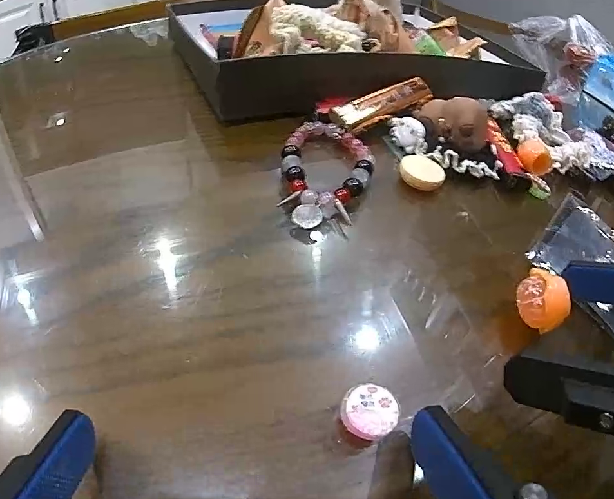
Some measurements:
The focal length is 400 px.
> Work out how far the spot at (350, 194) is from the small pink round container located at (368, 412).
a. 0.11 meters
b. 0.51 meters
c. 0.23 meters
d. 0.05 meters
a
> Is it the small pink round container located at (368, 412) or the glossy wooden table located at (136, 318) that's farther from the camera?
a. the glossy wooden table
b. the small pink round container
a
> Which sits in front relative to the camera, the spot at (232, 284) or the black tray located at (381, 80)?
a. the black tray located at (381, 80)
b. the spot at (232, 284)
b
> What's the depth to the spot at (366, 299)?
a. 0.08 meters
b. 0.61 meters
c. 0.15 meters
d. 0.31 meters
c
> What's the range from the camera to the spot at (350, 194)?
a. 0.05 meters
b. 0.10 meters
c. 0.36 meters
d. 0.19 meters
d
